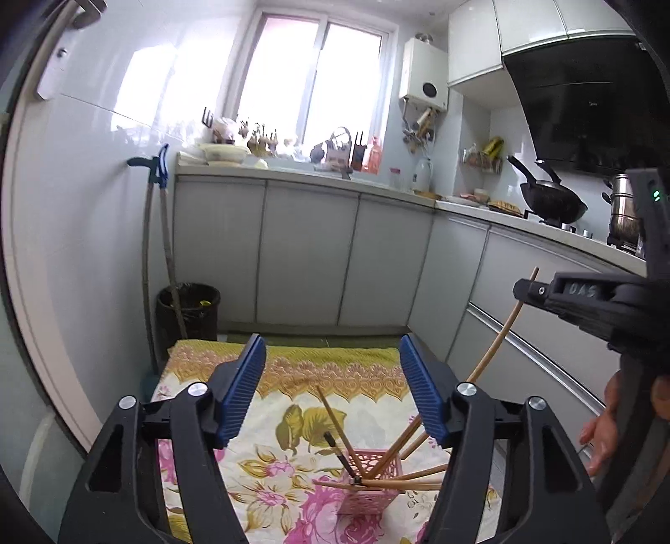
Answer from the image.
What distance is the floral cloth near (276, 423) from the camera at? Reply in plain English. In camera coordinates, the floral cloth near (276, 423) has a depth of 16.3 in.
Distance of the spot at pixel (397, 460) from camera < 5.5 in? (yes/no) no
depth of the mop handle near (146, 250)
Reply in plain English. The z-distance from the camera to the mop handle near (146, 250) is 22.2 in.
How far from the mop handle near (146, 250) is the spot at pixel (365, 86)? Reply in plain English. The distance of the spot at pixel (365, 86) from the mop handle near (146, 250) is about 70.2 in.
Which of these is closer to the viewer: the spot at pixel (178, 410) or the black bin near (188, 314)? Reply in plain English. For the spot at pixel (178, 410) versus the black bin near (188, 314), closer to the camera is the spot at pixel (178, 410).
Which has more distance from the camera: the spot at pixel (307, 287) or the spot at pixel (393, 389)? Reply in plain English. Measured from the camera, the farther of the spot at pixel (393, 389) and the spot at pixel (307, 287) is the spot at pixel (307, 287).
